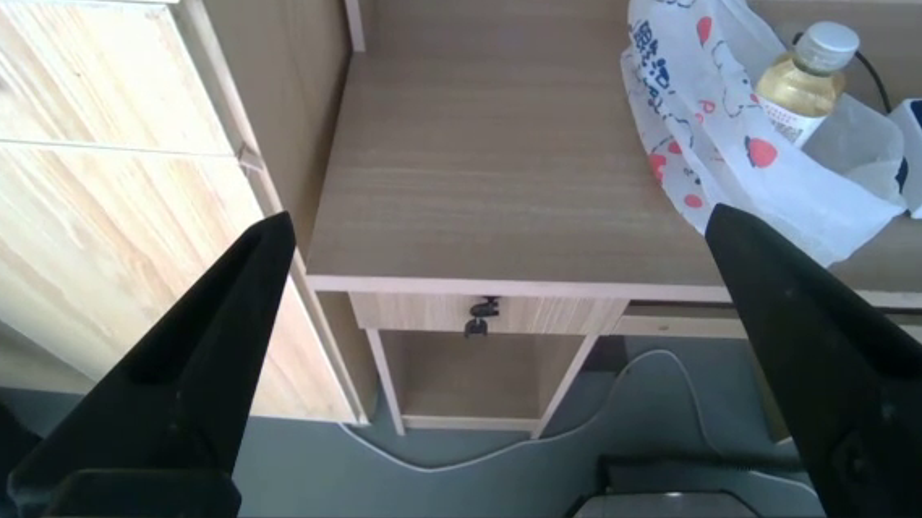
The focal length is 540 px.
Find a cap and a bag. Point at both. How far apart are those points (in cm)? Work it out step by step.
Cap: pixel (828, 44), depth ≈ 37.1 cm
Bag: pixel (817, 188), depth ≈ 39.5 cm
Difference across the image ≈ 9.8 cm
Depth difference = 39.5 − 37.1 = 2.4 cm
Straight-line distance = √(difference across the image² + depth difference²) = √(9.8² + 2.4²) = 10.1 cm
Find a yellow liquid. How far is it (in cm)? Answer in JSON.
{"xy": [807, 93], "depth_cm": 39.3}
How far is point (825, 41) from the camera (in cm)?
37.3
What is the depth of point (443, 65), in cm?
59.7
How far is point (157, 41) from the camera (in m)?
0.307
